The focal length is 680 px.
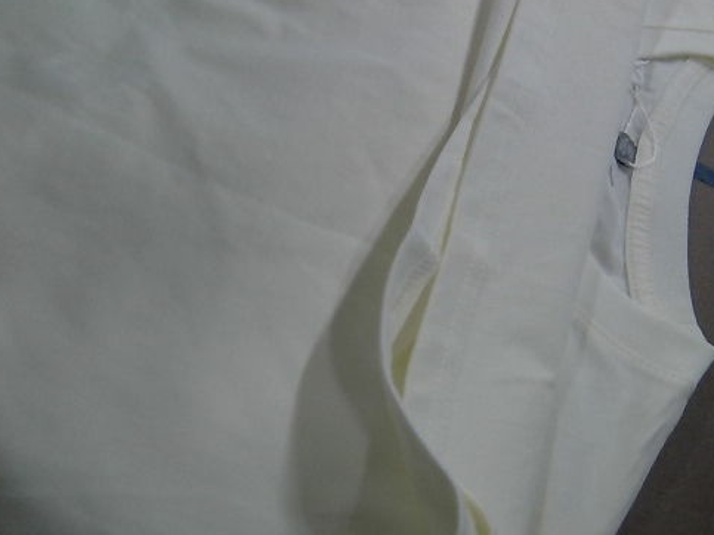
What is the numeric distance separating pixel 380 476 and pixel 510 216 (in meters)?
0.11

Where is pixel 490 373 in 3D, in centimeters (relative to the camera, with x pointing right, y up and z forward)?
(4.7, -3.7, 23.7)

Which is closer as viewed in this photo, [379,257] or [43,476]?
[43,476]

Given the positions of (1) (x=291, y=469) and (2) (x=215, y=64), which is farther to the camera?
(2) (x=215, y=64)

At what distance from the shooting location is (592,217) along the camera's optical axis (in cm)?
27.3

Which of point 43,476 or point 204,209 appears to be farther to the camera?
point 204,209

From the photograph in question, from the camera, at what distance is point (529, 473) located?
22.4 cm

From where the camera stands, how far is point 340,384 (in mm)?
230

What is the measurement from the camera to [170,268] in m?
0.23

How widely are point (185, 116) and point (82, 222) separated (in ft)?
0.19

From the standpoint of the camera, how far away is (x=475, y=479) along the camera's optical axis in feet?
0.72

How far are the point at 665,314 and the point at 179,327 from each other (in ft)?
0.62

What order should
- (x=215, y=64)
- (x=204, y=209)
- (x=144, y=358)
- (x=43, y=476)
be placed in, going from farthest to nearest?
(x=215, y=64) > (x=204, y=209) > (x=144, y=358) > (x=43, y=476)

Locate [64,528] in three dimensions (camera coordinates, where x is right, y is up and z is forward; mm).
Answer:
(-81, -72, 188)

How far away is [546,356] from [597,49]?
0.17m

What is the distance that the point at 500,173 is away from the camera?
274mm

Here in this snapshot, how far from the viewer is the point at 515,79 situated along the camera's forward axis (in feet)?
0.96

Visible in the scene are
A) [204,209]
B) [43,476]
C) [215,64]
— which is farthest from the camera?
[215,64]

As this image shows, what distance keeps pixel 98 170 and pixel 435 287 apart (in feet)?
0.41

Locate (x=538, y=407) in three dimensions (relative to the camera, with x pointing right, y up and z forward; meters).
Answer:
(0.063, -0.048, 0.233)

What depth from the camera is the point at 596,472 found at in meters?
0.23

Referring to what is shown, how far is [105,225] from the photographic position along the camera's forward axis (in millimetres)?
232

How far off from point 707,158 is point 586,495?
18.4cm
